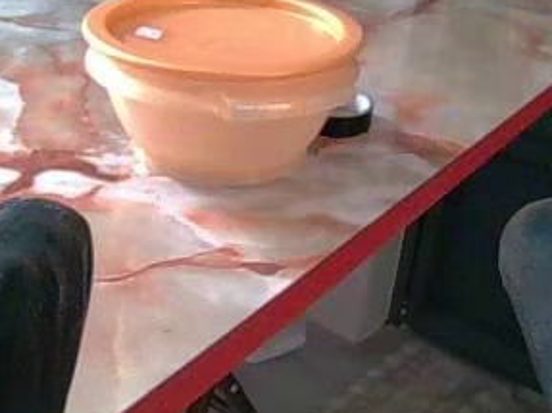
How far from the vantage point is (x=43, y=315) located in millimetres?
82

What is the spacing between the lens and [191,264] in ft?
0.955

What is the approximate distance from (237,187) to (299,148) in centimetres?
3.2

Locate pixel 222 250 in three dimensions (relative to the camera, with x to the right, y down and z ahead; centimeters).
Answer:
(-2.1, 1.7, 30.1)

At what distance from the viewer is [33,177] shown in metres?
0.334

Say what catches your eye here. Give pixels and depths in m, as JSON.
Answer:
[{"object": "bowl", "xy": [220, 81], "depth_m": 0.303}]

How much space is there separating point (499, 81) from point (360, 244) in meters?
0.213

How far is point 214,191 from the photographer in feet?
1.113

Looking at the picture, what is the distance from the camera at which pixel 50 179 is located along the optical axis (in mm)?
333

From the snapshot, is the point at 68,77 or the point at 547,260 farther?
the point at 68,77

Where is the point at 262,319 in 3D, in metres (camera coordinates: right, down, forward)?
(-0.005, 0.040, 0.276)

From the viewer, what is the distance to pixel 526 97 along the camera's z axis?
1.531ft

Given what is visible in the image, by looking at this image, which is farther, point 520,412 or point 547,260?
point 520,412

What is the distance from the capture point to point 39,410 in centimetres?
8.0

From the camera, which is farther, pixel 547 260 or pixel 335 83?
pixel 335 83

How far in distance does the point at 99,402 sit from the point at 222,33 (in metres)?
0.196

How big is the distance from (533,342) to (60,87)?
0.364m

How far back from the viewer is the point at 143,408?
0.763 ft
